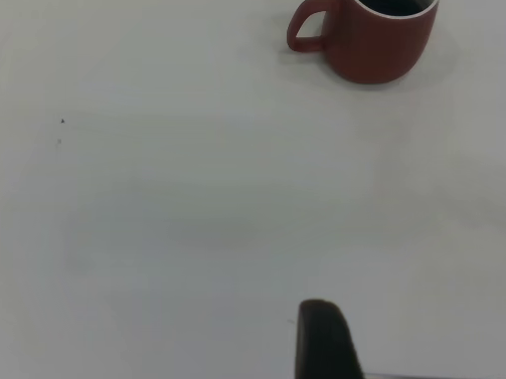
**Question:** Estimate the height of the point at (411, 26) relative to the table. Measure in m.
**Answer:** 0.091 m

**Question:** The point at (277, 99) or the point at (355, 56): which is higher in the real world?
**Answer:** The point at (355, 56)

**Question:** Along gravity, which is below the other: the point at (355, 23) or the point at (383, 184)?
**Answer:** The point at (383, 184)

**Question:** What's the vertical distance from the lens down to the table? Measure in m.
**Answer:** 0.483 m

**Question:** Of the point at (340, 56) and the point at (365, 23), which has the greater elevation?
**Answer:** The point at (365, 23)

